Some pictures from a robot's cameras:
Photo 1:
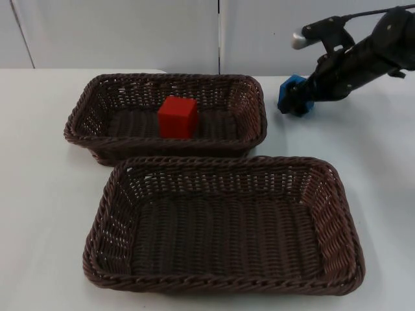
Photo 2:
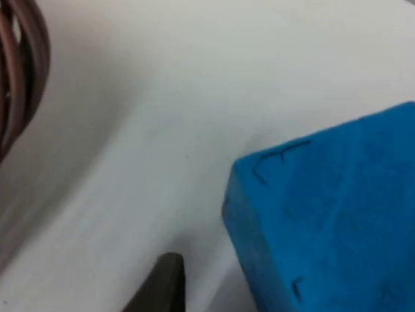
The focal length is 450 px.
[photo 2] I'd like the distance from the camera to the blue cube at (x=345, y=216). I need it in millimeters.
102

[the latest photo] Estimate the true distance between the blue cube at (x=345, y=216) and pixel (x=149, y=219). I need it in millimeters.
71

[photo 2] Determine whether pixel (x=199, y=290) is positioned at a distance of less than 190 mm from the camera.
yep

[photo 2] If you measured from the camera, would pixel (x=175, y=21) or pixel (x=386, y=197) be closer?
pixel (x=386, y=197)

